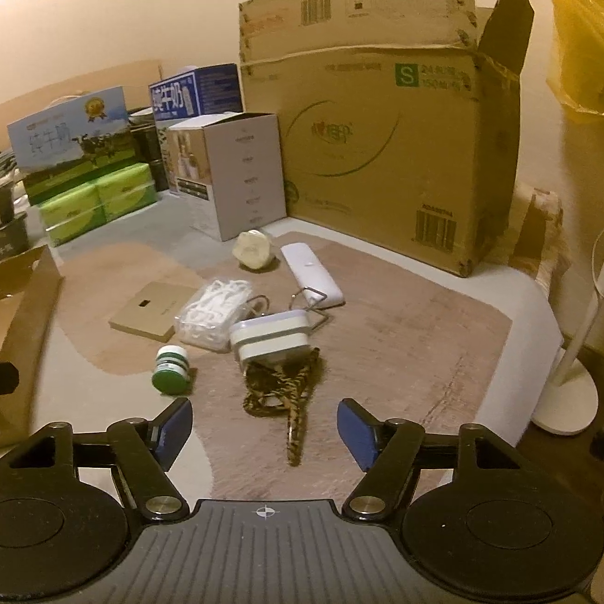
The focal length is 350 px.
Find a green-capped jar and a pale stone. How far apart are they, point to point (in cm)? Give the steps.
Green-capped jar: at (171, 366), depth ≈ 28.4 cm
Pale stone: at (252, 249), depth ≈ 43.2 cm
Difference in the image plane ≈ 14.3 cm
Depth difference = 43.2 − 28.4 = 14.8 cm
Straight-line distance = √(difference in the image plane² + depth difference²) = √(14.3² + 14.8²) = 20.6 cm
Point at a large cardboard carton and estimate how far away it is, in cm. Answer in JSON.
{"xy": [386, 154], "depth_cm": 37.2}
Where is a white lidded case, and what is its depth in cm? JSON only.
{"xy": [272, 338], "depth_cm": 26.3}
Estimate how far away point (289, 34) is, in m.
0.368
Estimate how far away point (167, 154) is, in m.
0.700
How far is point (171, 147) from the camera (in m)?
0.508
